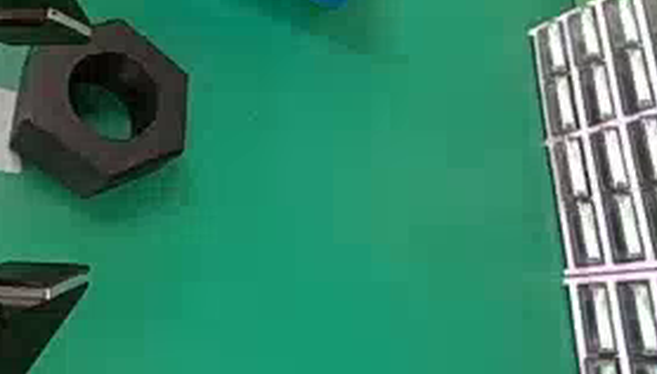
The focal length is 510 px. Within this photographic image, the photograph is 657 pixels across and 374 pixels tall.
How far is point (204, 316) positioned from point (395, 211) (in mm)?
201

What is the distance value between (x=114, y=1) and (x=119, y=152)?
0.133 metres

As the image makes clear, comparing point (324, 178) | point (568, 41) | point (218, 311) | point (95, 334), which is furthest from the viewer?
point (568, 41)

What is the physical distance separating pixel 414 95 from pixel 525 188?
19.4 cm

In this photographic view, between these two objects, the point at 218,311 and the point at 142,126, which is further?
the point at 218,311

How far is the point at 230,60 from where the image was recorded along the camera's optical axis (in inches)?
15.07

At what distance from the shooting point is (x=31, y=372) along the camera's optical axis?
10.34 inches

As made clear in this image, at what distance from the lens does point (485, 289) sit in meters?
0.518

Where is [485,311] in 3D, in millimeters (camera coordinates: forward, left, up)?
(511, -152, -120)

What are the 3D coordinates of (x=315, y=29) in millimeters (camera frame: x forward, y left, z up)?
(446, 12, 140)

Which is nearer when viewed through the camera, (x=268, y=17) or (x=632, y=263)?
(x=268, y=17)

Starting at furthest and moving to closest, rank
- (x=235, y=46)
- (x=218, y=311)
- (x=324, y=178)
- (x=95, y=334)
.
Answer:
(x=324, y=178) → (x=235, y=46) → (x=218, y=311) → (x=95, y=334)

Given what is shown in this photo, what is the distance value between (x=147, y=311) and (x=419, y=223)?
0.260 meters

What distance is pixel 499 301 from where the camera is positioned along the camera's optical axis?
0.528 m

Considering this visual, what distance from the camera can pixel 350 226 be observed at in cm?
42.5

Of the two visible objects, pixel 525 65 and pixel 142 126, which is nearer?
pixel 142 126

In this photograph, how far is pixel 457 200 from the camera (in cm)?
52.0

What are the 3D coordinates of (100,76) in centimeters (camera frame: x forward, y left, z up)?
(30.4, 14.0, 6.8)

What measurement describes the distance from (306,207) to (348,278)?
0.218ft

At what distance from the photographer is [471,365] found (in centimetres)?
48.0

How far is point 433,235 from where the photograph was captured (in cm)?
48.7

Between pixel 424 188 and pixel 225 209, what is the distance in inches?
8.41

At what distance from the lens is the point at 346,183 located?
1.414 feet
